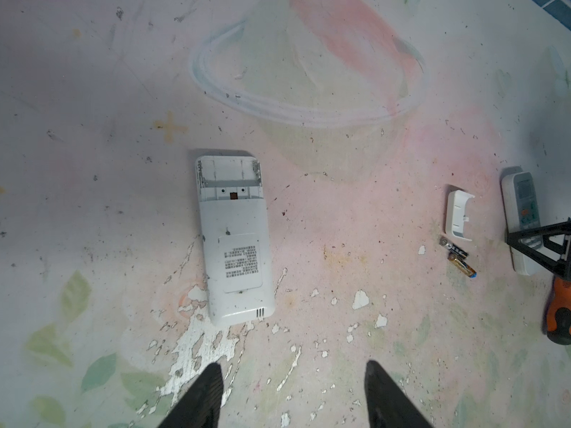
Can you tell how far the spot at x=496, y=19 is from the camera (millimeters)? Approximately 371 mm.
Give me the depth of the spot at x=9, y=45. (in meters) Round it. Looks like 0.18 m.
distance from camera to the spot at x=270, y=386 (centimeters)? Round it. Its depth is about 21 cm.
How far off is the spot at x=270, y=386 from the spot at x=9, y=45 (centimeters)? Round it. Roughly 31 cm in a straight line.
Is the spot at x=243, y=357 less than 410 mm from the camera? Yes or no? Yes.
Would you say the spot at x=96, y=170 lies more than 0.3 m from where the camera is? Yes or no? No.
